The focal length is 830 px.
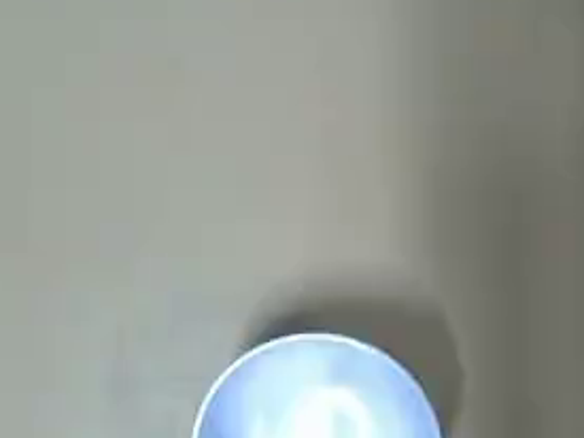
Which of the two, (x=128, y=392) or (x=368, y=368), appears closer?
(x=368, y=368)

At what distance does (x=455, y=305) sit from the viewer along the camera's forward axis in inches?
19.25

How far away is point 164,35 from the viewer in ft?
1.684

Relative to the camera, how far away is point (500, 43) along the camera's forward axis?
0.488 meters

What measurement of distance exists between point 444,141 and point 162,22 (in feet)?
0.592

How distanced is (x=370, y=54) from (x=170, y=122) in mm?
125

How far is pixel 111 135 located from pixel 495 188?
0.758ft

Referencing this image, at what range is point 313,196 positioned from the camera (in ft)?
1.644

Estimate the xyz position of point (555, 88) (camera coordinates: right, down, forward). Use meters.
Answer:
(0.157, -0.078, 0.483)

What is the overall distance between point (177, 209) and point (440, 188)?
158 mm

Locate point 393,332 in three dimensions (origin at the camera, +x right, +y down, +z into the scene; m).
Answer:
(0.062, 0.069, 0.494)

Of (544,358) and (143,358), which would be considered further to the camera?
(143,358)

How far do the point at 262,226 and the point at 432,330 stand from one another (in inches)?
4.72

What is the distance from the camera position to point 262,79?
0.506 m

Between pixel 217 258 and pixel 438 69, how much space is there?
6.83 inches

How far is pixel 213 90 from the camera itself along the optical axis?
20.05 inches

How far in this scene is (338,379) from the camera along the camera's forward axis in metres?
0.488

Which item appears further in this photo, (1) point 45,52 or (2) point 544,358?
(1) point 45,52

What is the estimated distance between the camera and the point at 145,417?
0.513 metres

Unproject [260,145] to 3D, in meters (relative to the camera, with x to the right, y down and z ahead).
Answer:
(-0.017, -0.043, 0.505)

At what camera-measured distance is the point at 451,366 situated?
0.489 meters
